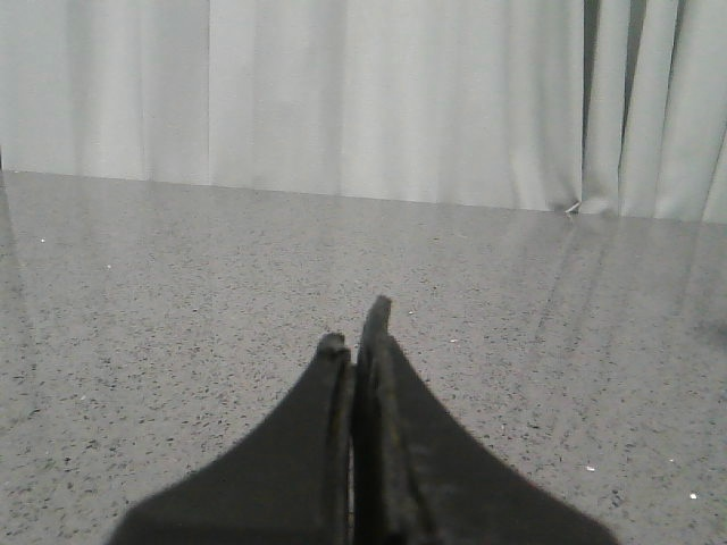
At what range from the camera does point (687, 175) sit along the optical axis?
0.781 m

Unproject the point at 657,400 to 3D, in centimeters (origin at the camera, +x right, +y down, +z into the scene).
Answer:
(17.0, 8.9, 32.7)

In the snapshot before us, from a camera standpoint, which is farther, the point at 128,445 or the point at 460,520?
the point at 128,445

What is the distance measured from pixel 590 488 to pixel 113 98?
71.9 centimetres

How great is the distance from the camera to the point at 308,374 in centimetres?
9.8

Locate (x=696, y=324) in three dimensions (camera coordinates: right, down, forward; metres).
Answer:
(0.260, 0.060, 0.439)

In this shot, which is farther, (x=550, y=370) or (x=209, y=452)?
(x=550, y=370)

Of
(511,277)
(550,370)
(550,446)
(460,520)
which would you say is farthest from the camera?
(511,277)

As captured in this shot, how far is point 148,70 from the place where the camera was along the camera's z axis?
72.8cm

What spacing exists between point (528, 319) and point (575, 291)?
9.2cm

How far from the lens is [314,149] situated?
764mm

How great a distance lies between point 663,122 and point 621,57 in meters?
0.113

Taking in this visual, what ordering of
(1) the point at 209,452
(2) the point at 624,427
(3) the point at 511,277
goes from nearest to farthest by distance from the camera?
(1) the point at 209,452 → (2) the point at 624,427 → (3) the point at 511,277

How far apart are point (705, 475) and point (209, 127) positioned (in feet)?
2.193

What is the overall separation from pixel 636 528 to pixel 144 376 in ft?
0.822

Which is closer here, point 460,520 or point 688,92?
point 460,520

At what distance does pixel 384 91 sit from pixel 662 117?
381 millimetres

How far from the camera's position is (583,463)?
267 mm

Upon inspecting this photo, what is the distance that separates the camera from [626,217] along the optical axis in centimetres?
79.6

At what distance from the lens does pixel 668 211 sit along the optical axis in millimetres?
800

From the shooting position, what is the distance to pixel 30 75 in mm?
729

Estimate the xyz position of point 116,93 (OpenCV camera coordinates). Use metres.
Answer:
(-0.326, -0.202, 0.737)

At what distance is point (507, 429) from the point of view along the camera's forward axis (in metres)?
0.288
